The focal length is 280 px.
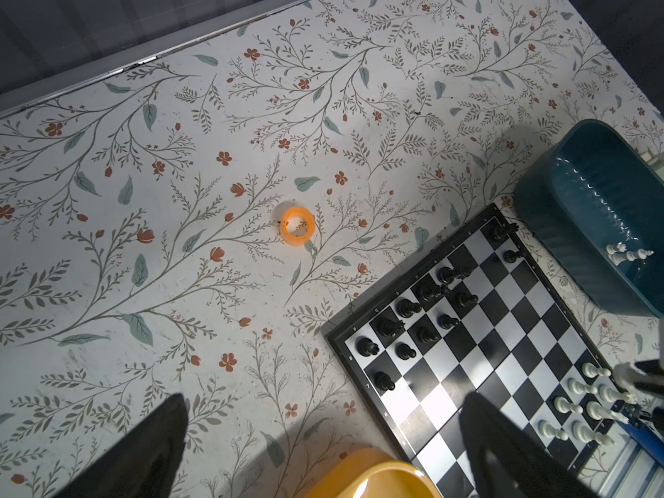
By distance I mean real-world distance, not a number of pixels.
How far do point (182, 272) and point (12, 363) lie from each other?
6.10 inches

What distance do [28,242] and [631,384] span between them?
0.563 metres

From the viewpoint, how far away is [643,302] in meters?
0.337

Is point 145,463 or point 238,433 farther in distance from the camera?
point 238,433

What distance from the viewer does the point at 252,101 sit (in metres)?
0.350

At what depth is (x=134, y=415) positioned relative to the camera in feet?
0.831

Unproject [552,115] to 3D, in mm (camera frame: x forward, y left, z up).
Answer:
(469, -361, 203)

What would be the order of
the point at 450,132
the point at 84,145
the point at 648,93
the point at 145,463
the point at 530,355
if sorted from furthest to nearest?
1. the point at 648,93
2. the point at 450,132
3. the point at 530,355
4. the point at 84,145
5. the point at 145,463

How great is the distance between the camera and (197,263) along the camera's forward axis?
29.4cm

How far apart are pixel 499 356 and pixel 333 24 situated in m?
0.470

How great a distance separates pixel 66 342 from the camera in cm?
25.3

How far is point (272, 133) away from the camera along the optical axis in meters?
0.346

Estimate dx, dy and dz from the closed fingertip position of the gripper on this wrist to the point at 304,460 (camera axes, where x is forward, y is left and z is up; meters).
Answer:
(0.184, 0.024, -0.146)

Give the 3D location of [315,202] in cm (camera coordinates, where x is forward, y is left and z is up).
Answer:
(34.0, 2.1, 5.3)

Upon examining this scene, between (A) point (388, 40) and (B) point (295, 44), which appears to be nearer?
(B) point (295, 44)

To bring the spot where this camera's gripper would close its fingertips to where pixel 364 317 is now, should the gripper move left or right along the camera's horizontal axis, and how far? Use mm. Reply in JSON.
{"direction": "right", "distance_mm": 38}

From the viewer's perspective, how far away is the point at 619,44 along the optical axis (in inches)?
22.34

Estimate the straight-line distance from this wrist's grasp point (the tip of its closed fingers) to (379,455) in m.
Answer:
0.213

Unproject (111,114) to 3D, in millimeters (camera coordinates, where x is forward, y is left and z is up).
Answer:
(307, 248, 141)

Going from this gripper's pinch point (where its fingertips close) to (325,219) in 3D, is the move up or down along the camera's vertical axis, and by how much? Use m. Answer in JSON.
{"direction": "up", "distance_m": 0.084}

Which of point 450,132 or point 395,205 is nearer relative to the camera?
point 395,205

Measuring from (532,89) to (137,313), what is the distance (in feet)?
2.090

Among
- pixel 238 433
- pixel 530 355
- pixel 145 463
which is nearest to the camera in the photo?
pixel 145 463

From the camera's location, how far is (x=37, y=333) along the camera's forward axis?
0.818 feet

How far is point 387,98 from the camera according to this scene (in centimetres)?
39.9

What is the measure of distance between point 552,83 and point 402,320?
1.568 feet

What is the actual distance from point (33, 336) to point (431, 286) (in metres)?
0.397
